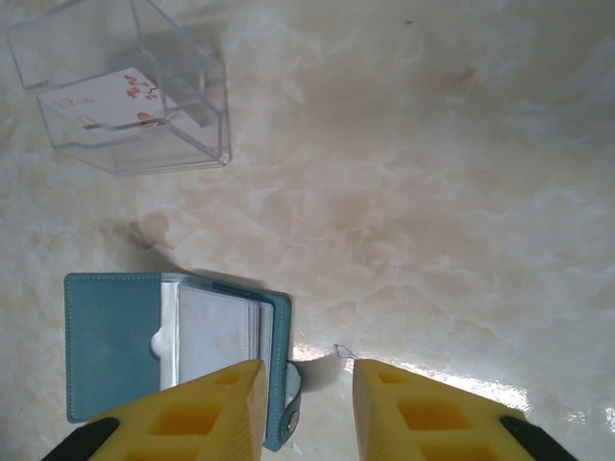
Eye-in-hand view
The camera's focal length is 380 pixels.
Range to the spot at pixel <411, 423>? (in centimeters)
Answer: approx. 7.0 centimeters
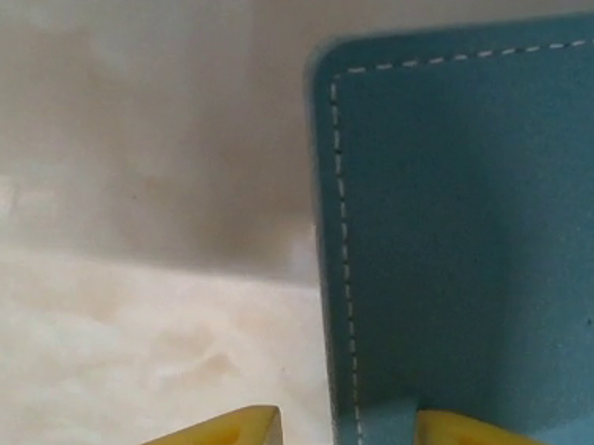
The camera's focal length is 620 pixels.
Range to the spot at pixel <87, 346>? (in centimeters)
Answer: approx. 13.2 centimeters
